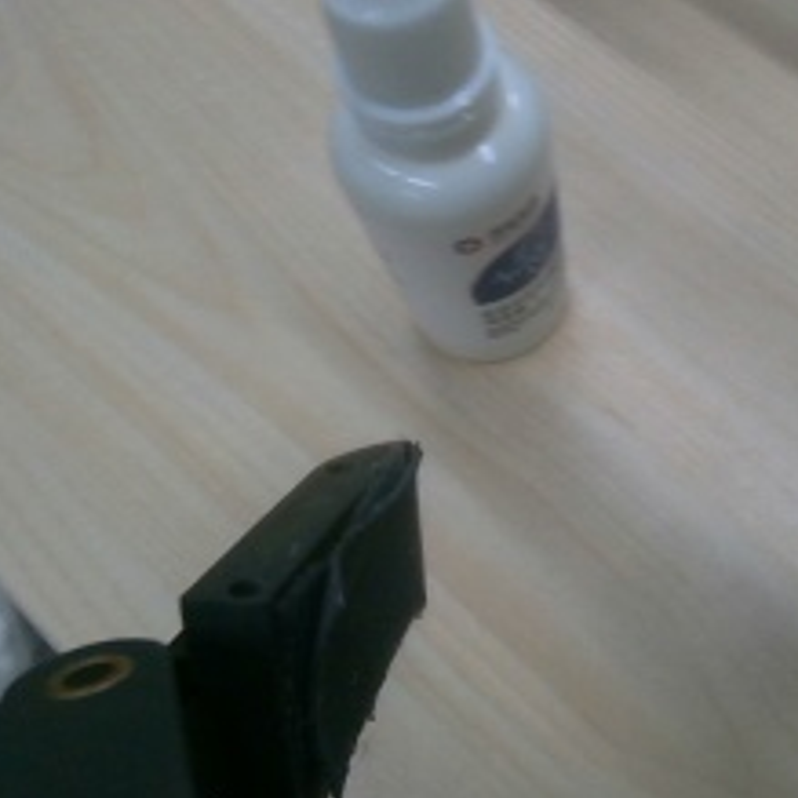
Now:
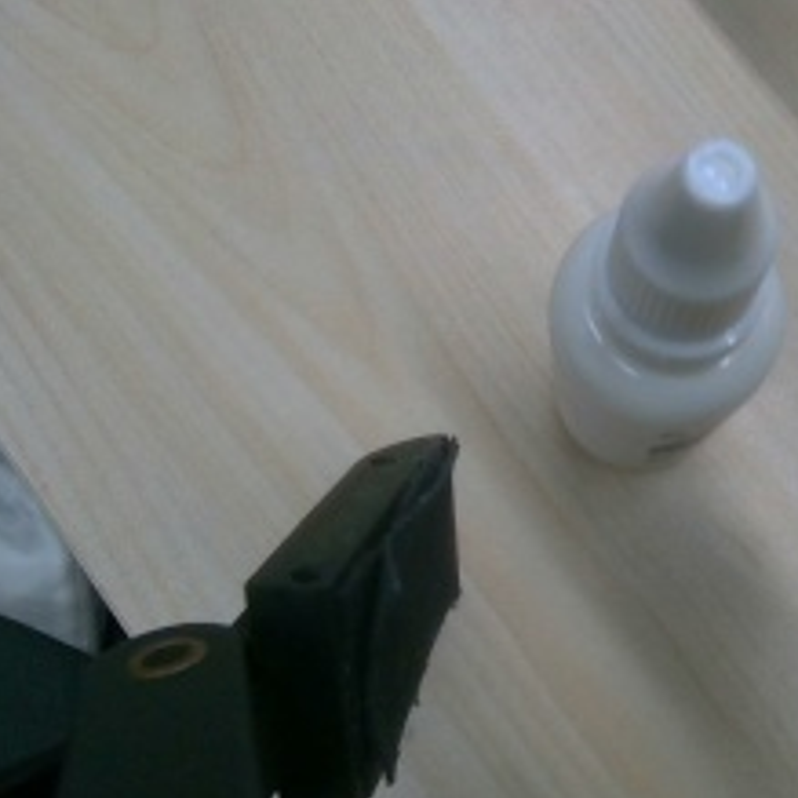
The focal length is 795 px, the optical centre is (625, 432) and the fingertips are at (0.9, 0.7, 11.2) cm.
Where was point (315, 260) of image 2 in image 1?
[170, 235]
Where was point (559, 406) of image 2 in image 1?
[415, 320]
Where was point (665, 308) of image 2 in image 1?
[380, 56]
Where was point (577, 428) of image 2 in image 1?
[431, 329]
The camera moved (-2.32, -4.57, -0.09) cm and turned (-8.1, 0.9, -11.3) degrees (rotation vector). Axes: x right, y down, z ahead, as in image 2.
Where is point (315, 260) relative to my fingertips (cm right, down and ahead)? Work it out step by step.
Same point in image 1: (170, 235)
Lens distortion: small
Corrected for the turn = (170, 235) rotated by (8.1, -0.9, 11.3) degrees = (190, 14)
Disparity in y = 14 − 260 = -246 px
Pixels from centre = 14 − 432 = -418 px
Depth = (focal length × move down − pixels from centre × move ahead) / disparity = (795 × (-4.57) − (-418) × (-0.09)) / (-246) = (-3633.15 − 37.62) / (-246) = -3670.77 / (-246) = 14.9 cm
Right of the camera = (x − centre x) × depth / focal length = (315 − 625) × 14.9 / 795 = -5.8 cm
Down from the camera = (y − centre y) × depth / focal length = (260 − 432) × 14.9 / 795 = -3.2 cm
From the fingertips = (right, down, depth) − fingertips = (-5.8, -3.2, 14.9) − (0.9, 0.7, 11.2) = (-6.7, -3.9, 3.7) cm
Between the fingers? no
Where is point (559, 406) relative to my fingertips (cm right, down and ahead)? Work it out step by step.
Same point in image 1: (415, 320)
Lens distortion: small
Corrected for the turn = (415, 320) rotated by (8.1, -0.9, 11.3) degrees = (433, 160)
Disparity in y = 160 − 406 = -246 px
Pixels from centre = 160 − 432 = -272 px
Depth = (focal length × move down − pixels from centre × move ahead) / disparity = (795 × (-4.57) − (-272) × (-0.09)) / (-246) = (-3633.15 − 24.48) / (-246) = -3657.63 / (-246) = 14.9 cm
Right of the camera = (x − centre x) × depth / focal length = (559 − 625) × 14.9 / 795 = -1.2 cm
Down from the camera = (y − centre y) × depth / focal length = (406 − 432) × 14.9 / 795 = -0.5 cm
From the fingertips = (right, down, depth) − fingertips = (-1.2, -0.5, 14.9) − (0.9, 0.7, 11.2) = (-2.1, -1.2, 3.7) cm
Between the fingers? no
